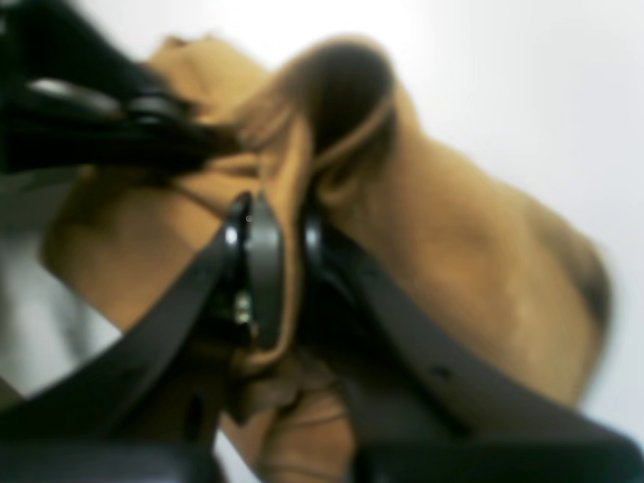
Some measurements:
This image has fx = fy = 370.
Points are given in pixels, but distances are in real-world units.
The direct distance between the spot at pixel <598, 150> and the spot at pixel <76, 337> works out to 29.5cm.
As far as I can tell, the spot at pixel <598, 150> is 18.0cm from the camera.
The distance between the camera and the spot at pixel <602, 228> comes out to 18.4cm.
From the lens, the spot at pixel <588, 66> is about 17.6cm away.
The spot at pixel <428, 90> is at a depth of 17.8cm.
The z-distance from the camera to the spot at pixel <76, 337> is 21.1cm.
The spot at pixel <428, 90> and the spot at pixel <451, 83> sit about 1.1cm from each other.
